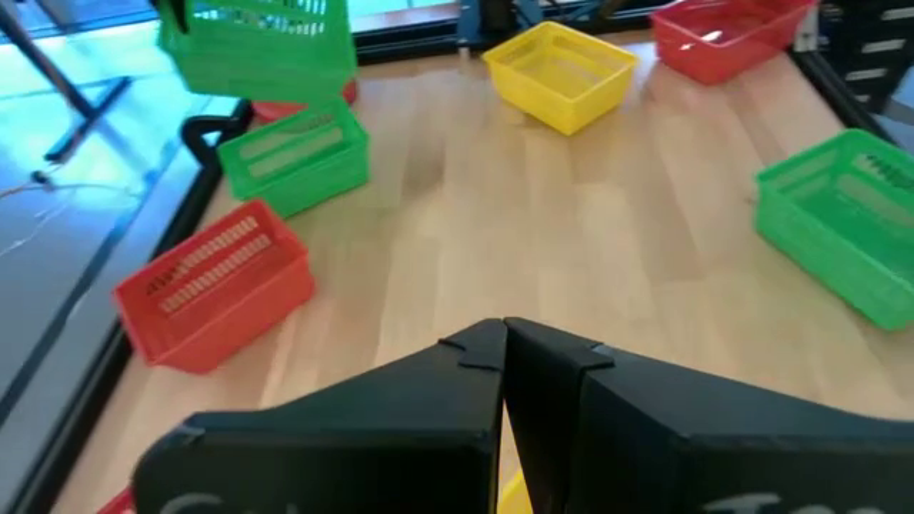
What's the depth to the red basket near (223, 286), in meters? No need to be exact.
The camera is 0.47 m from the red basket near (223, 286).
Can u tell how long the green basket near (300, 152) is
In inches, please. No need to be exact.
Probably 6 in.
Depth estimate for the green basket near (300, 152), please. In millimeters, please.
565 mm or so.
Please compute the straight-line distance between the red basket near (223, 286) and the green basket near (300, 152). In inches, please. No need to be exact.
Roughly 8 in.
